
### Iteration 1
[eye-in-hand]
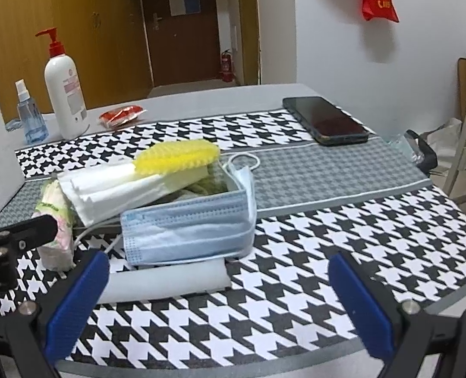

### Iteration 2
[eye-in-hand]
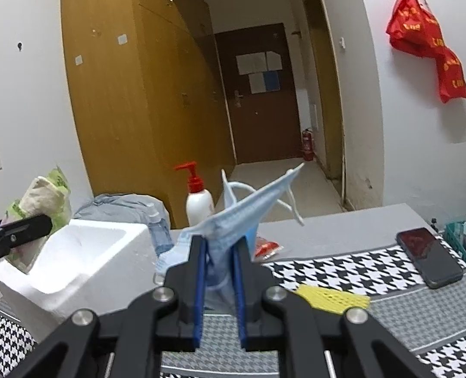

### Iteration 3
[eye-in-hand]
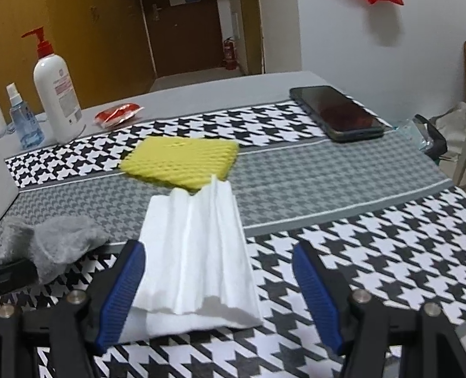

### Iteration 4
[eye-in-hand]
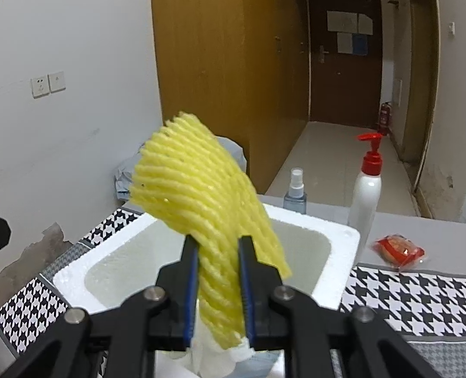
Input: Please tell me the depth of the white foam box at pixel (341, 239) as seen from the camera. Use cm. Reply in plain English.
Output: That's 19 cm.
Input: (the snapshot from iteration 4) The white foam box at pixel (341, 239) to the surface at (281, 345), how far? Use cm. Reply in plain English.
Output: Looks like 14 cm.
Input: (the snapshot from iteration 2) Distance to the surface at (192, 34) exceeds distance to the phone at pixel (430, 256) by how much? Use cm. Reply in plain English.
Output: Roughly 202 cm.
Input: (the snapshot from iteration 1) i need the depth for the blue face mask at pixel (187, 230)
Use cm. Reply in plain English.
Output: About 18 cm.
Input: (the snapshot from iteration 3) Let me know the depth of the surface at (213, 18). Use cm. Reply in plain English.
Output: Looks like 310 cm.
